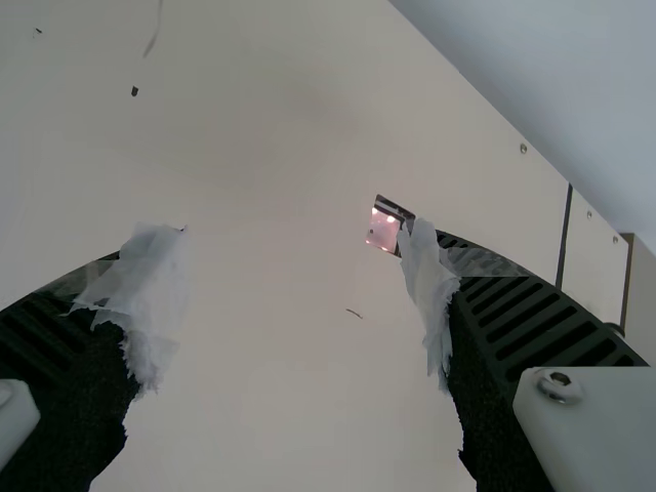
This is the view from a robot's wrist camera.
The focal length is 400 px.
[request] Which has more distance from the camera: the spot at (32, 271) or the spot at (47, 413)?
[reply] the spot at (32, 271)
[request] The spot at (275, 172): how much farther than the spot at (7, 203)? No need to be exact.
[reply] around 103 mm
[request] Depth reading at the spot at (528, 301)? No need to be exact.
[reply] around 88 mm
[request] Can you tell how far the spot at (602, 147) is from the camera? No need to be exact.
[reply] around 597 mm
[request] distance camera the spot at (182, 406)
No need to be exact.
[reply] around 282 mm
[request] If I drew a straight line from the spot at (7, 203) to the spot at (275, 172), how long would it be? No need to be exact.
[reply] around 177 mm
